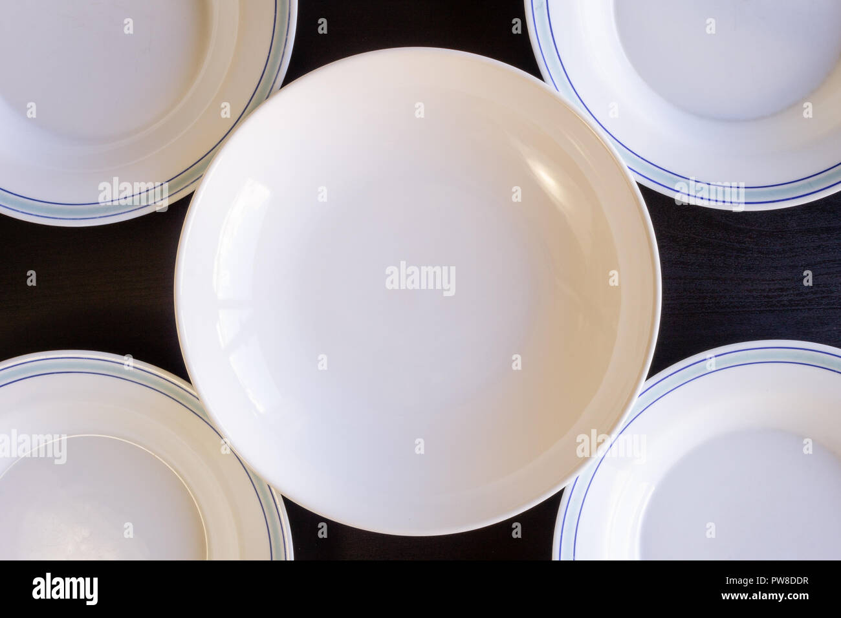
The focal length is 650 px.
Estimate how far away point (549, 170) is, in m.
0.358
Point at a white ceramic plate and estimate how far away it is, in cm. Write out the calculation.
Location: (404, 335)
Edges: (353, 523), (478, 59)
Size in the image = √((478 - 353)² + (523 - 59)²) = 481 px
Physical size ≈ 26.8 cm
Depth = focal length × physical size / size in the image = 650 × 26.8 / 481 = 36.2 cm
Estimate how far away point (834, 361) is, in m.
0.366
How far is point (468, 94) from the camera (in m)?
0.344
